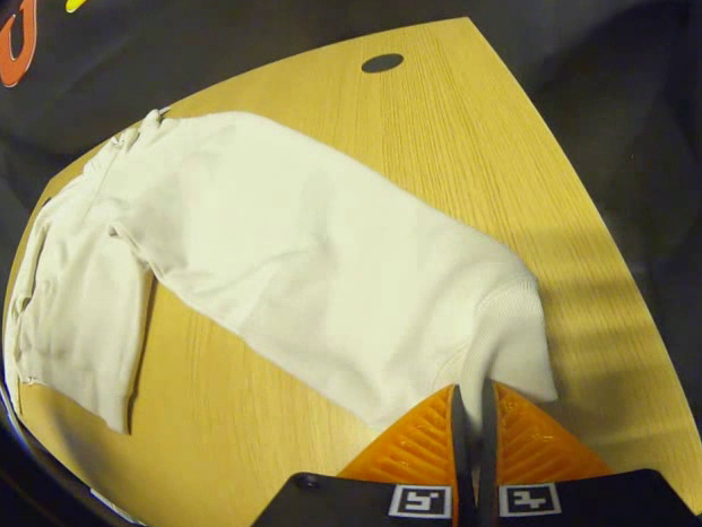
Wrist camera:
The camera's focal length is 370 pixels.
- What's the camera's distance to the point at (215,75)? Tell me briefly.
- Somewhere near 53.8 cm.
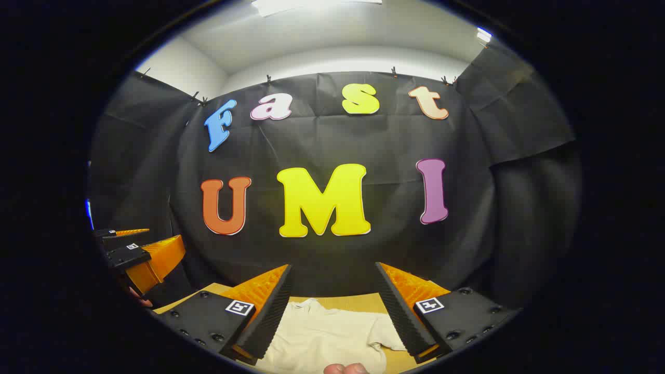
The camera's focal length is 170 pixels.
- What's the camera's distance to the point at (435,126)? Tell me briefly.
- Somewhere near 66.1 cm.
